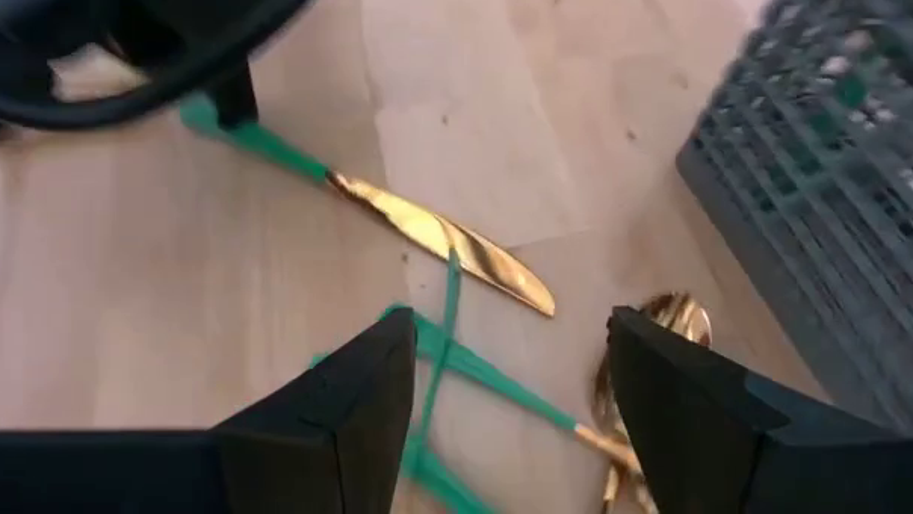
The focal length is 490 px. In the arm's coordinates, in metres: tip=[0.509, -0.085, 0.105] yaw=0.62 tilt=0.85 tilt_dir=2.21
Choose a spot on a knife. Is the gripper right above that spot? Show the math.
Knife: pixel (445, 257)
Spot straight below the gripper: (492, 411)
Gap right in the image ≈ -0.019 m
Gap up in the image ≈ 0.069 m
Image right, in the arm's axes = (cos(yaw), sin(yaw)) = (cos(0.62), sin(0.62)) = (0.814, 0.581)
Image up, in the arm's axes = (-sin(yaw), cos(yaw)) = (-0.581, 0.814)
Move = gap right × image right + gap up × image up = -0.019 × (0.814, 0.581) + 0.069 × (-0.581, 0.814) = (-0.056, 0.045) m
New position = tip + move = (0.509, -0.085) + (-0.056, 0.045) = (0.453, -0.040) m
Length of the move = √((-0.056)² + 0.045²) = 0.072 m
Lined up (within 0.02 m)? 0.072 ≥ 0.02, so no
